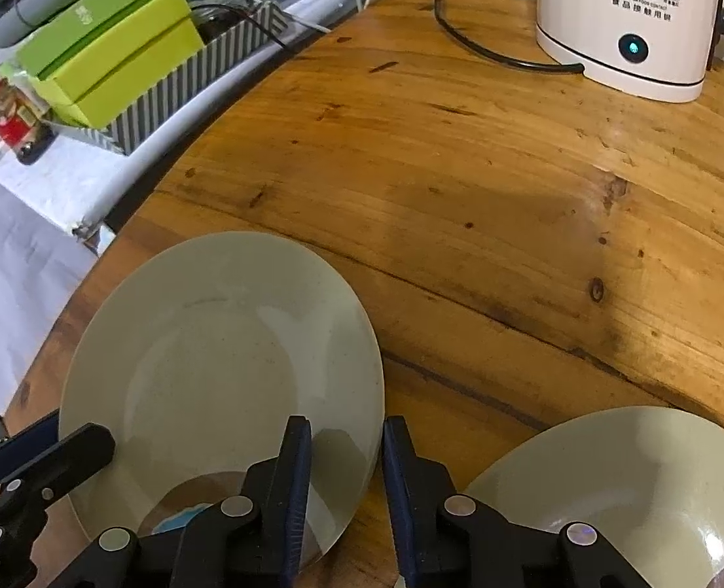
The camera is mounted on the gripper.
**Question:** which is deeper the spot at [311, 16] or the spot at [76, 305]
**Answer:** spot at [311, 16]

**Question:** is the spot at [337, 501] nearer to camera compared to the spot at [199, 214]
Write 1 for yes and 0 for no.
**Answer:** 1

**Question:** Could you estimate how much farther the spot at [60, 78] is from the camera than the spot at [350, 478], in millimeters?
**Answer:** 128

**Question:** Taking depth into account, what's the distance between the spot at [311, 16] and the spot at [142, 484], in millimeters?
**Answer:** 485

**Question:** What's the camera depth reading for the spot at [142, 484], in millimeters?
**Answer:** 132

